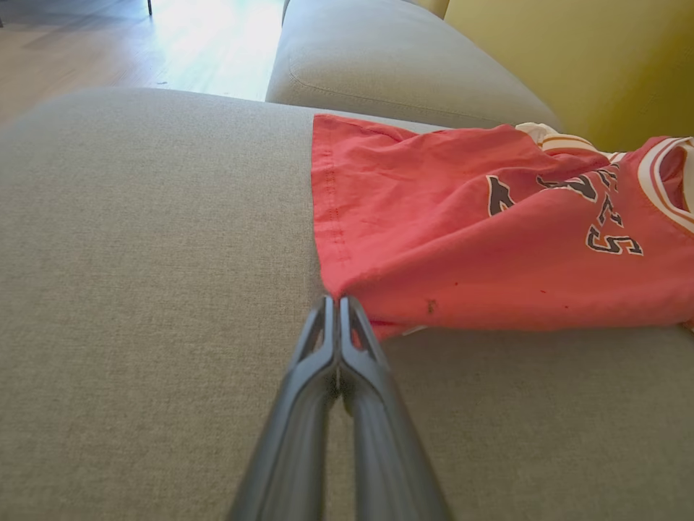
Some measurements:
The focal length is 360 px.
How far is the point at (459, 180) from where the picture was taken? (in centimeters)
It's roughly 27.7 centimeters from the lens.
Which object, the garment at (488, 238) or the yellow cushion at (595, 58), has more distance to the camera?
The yellow cushion, by depth.
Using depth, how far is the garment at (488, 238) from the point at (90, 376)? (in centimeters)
~20.4 centimeters
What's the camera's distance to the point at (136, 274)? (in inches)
Roughly 7.3 inches from the viewpoint.
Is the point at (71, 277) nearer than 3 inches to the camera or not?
Nope.
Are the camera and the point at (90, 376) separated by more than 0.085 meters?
Yep.
